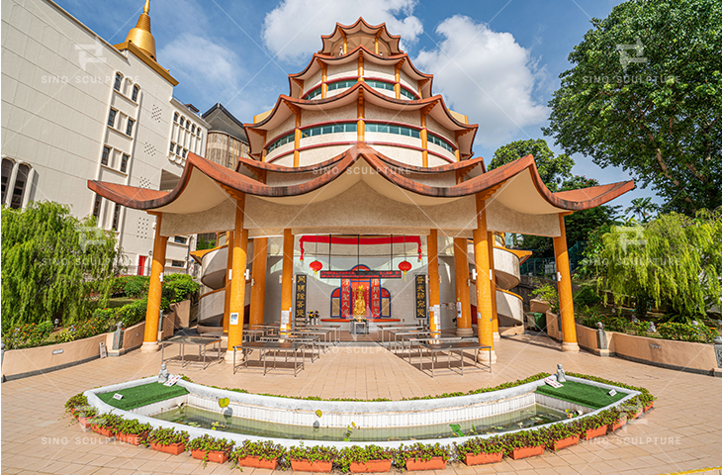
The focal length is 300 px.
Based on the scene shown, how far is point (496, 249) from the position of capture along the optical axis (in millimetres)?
19375

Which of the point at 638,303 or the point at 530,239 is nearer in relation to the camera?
the point at 638,303

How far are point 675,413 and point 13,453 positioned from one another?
12.9 meters

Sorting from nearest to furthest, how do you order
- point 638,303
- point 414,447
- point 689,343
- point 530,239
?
point 414,447 → point 689,343 → point 638,303 → point 530,239

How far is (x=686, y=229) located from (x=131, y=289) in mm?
31643

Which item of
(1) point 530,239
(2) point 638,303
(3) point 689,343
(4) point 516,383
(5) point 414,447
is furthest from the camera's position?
(1) point 530,239

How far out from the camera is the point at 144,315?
49.9ft

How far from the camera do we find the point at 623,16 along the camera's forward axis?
17.7m

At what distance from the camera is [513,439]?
5.24 meters

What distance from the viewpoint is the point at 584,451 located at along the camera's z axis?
523cm

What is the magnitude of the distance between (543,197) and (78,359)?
722 inches

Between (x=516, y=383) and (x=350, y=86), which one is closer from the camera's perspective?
(x=516, y=383)

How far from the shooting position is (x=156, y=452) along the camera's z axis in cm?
526

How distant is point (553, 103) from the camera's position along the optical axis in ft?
106

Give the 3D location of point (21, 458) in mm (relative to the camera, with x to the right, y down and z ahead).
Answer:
(-5461, 3553, 4891)

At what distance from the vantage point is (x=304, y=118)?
758 inches

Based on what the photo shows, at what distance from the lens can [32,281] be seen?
11328 mm

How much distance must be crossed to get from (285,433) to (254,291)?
10600 millimetres

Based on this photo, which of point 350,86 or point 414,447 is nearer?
point 414,447

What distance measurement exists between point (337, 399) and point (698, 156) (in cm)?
2549

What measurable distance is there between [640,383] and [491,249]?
903 centimetres

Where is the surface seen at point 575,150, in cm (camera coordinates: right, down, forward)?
(2017, -815, 2866)

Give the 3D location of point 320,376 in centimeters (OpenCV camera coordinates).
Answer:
(-128, 446, 976)
